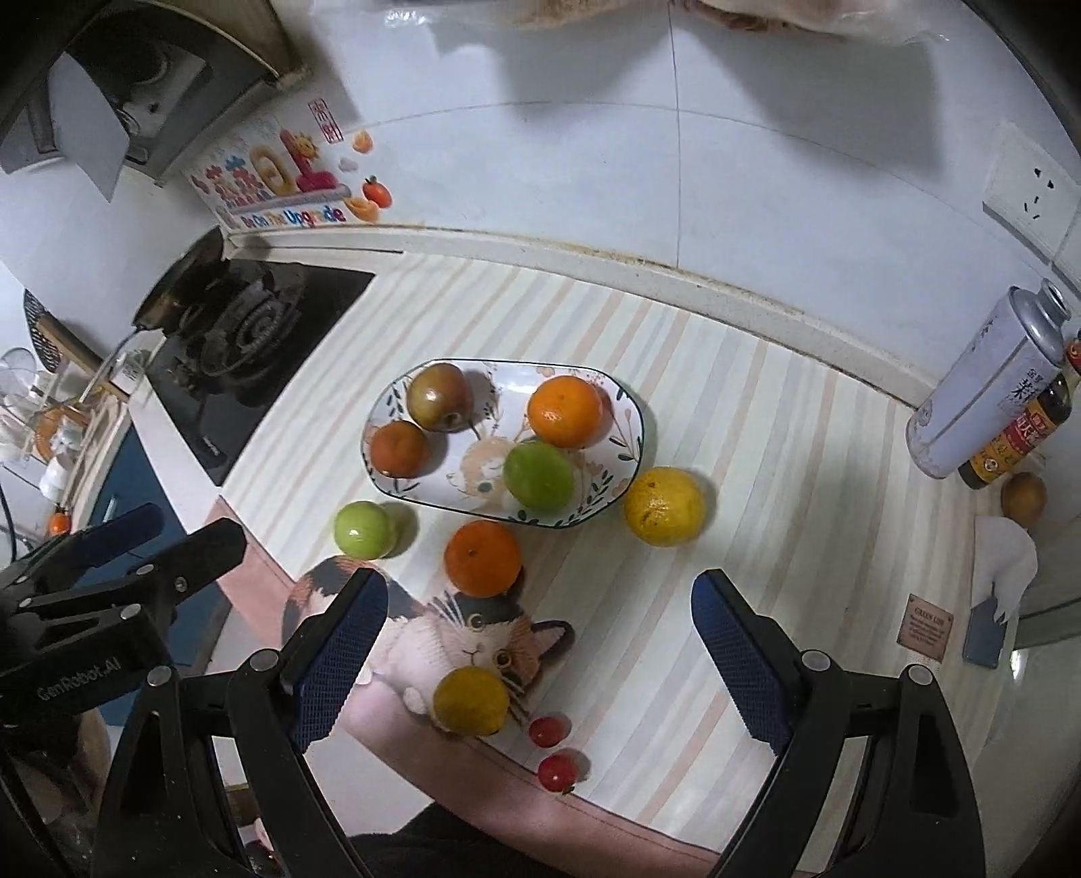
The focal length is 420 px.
**Question:** Horizontally, relative to the lemon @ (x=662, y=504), is the small orange fruit @ (x=482, y=559) left or right in the picture?
**Answer:** left

**Question:** The lemon is fixed in place; which horizontal direction should the green apple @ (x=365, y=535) be shifted to reach it?
**Answer:** right

**Question:** I'm curious, is the small orange fruit @ (x=482, y=559) narrower than 100 mm?
**Answer:** yes

**Question:** Is the gripper opening of 130 mm too narrow to fit around the lemon?
**Answer:** no

**Question:** Given that the lemon won't move, must the plate @ (x=463, y=479) go left or right to reach it?
**Answer:** right

